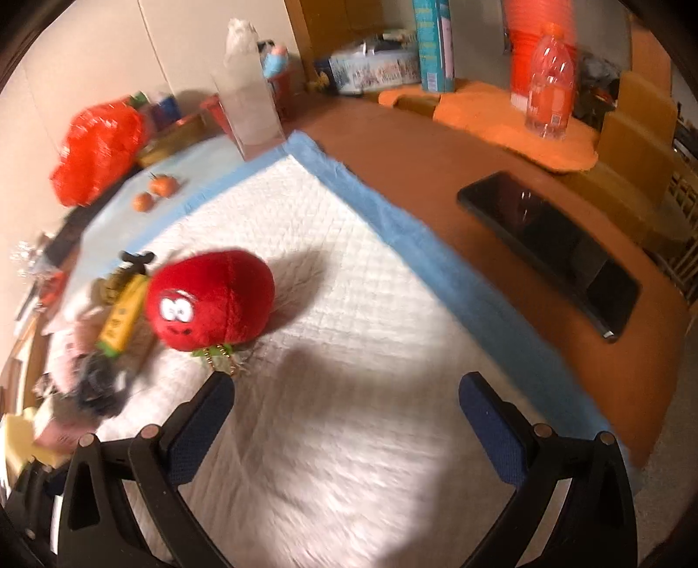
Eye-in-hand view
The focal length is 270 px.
additional distance pixel x=566, y=187 beyond the yellow packet at x=123, y=316: 0.04 metres
farther item, pixel x=479, y=464 vs pixel x=314, y=295: pixel x=314, y=295
the yellow packet at x=123, y=316 to pixel x=467, y=212 straight line: 0.27 metres
3D dist pixel x=479, y=464 to pixel x=331, y=400: 0.08 metres
d(pixel x=531, y=399, pixel x=470, y=400): 0.04 metres
depth diff pixel x=467, y=212 - pixel x=470, y=400: 0.09 metres
pixel x=566, y=187 distance from pixel x=314, y=295: 0.27 metres
depth at pixel x=531, y=399: 0.10 metres
